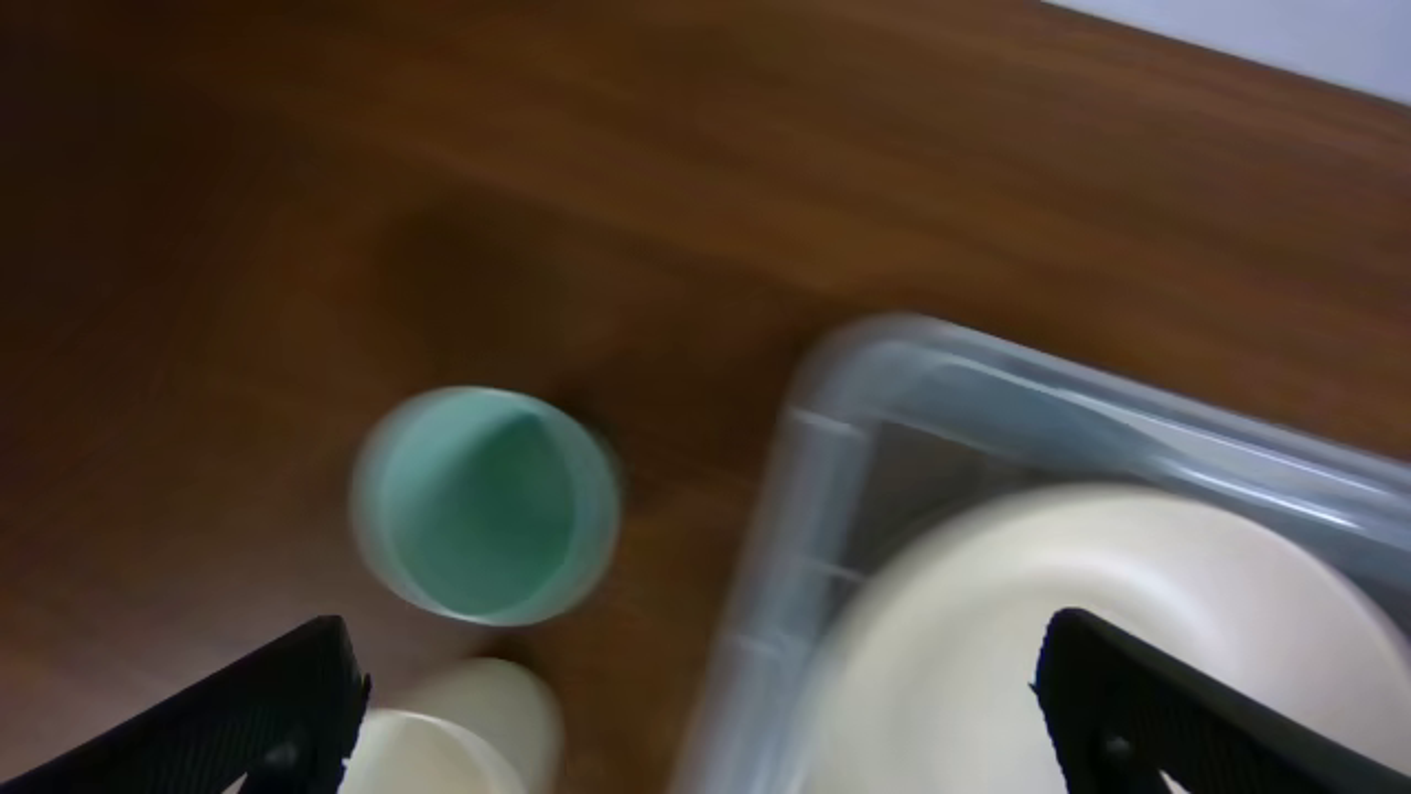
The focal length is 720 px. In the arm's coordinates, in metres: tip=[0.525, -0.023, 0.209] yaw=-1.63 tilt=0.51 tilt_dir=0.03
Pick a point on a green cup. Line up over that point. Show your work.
Green cup: at (488, 497)
Going straight down, the gripper lands at: (732, 502)
Offset right in the image ≈ -0.101 m
Offset up in the image ≈ 0.002 m
Image right, in the arm's axes = (cos(yaw), sin(yaw)) = (cos(-1.63), sin(-1.63)) = (-0.059, -0.998)
Image up, in the arm's axes = (-sin(yaw), cos(yaw)) = (0.998, -0.059)
Move = offset right · image right + offset up · image up = -0.101 · (-0.059, -0.998) + 0.002 · (0.998, -0.059) = (0.008, 0.101) m
New position = tip + move = (0.525, -0.023) + (0.008, 0.101) = (0.533, 0.078) m
Length of the move = √(0.008² + 0.101²) = 0.101 m
Lined up already (within 0.02 m)? 0.101 ≥ 0.02, so no
